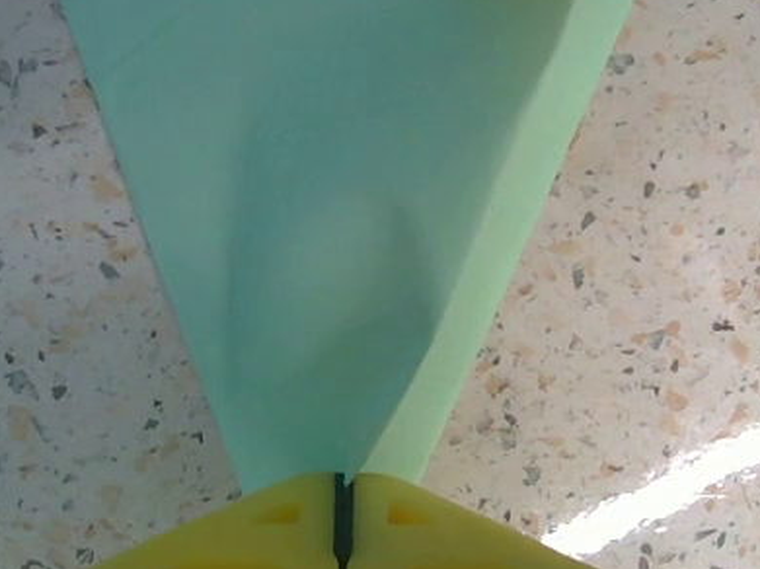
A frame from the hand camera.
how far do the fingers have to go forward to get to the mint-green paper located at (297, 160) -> Looks like 3.7 cm.
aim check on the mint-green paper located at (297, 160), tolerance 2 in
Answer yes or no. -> yes
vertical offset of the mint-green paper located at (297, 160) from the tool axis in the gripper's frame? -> You'd move 3.2 cm up.
